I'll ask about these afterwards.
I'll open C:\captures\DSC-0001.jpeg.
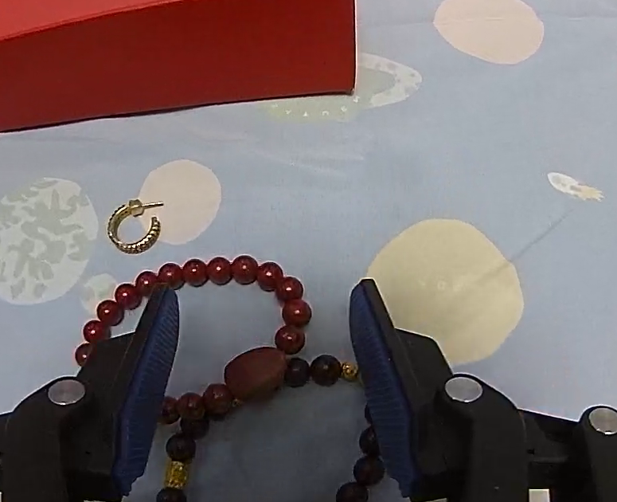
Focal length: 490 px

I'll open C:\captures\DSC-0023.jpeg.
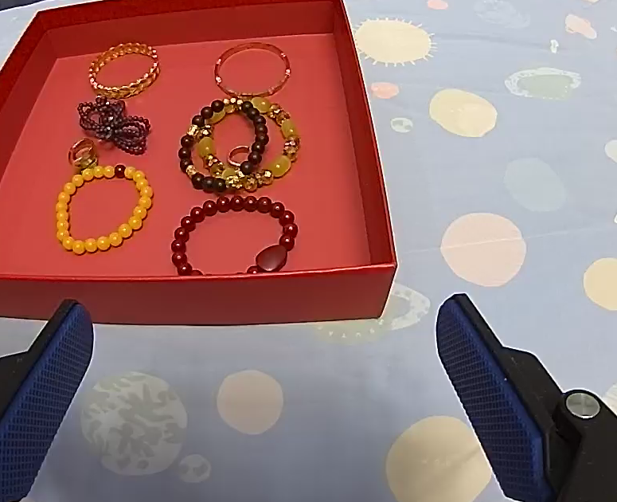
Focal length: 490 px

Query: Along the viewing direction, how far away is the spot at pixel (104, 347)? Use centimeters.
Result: 22.9 centimetres
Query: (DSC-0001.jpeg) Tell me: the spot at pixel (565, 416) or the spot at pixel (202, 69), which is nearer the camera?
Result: The spot at pixel (565, 416)
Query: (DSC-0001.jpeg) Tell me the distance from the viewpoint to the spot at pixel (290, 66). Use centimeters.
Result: 15.6 centimetres
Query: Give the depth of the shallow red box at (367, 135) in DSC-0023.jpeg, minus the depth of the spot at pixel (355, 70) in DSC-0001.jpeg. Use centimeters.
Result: 8.6 centimetres
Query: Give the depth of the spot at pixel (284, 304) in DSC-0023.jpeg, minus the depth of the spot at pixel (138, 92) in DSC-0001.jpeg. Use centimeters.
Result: 5.5 centimetres
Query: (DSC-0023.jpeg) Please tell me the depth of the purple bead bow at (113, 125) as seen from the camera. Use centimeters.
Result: 29.6 centimetres
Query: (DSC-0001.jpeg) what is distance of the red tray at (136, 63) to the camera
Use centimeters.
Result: 14.9 centimetres
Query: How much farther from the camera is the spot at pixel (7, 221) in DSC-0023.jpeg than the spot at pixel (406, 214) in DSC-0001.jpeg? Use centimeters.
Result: 11.6 centimetres
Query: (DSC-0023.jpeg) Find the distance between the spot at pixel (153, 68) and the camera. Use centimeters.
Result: 32.8 centimetres
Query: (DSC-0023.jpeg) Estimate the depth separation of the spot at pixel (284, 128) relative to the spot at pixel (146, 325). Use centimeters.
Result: 6.4 centimetres
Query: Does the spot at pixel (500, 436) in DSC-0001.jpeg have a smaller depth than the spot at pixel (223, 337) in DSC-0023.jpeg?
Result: Yes
